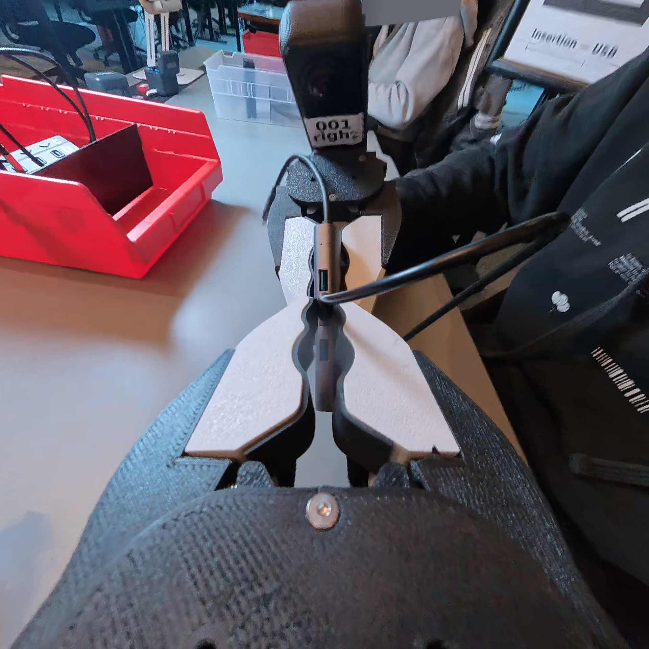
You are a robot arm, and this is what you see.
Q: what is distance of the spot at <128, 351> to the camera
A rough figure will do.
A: 0.23 m
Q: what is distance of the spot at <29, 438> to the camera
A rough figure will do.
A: 0.19 m
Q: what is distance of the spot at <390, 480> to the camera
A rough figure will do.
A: 0.06 m
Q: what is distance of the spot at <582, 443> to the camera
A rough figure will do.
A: 0.19 m
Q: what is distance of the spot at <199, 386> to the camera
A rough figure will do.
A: 0.08 m
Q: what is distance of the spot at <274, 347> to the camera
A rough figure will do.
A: 0.10 m
